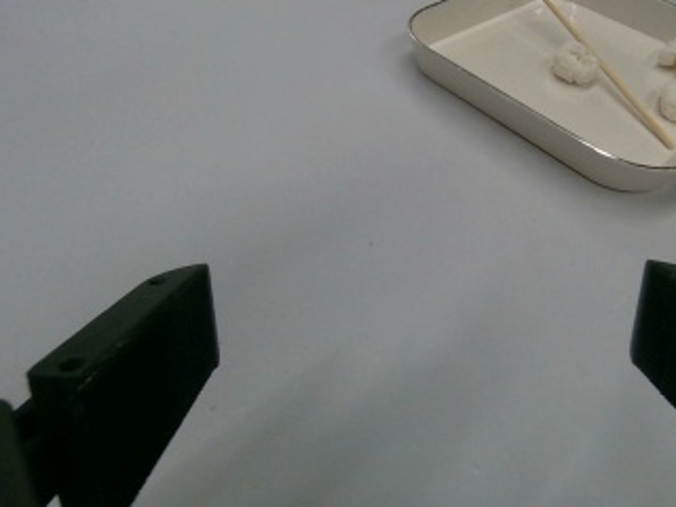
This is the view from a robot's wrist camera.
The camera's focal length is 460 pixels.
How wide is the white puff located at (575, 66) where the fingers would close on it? 2.1cm
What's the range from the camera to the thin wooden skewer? The depth is 22.5cm.
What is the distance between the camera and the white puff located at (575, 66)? 22.7cm, roughly.
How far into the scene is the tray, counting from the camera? The depth is 25.3cm.
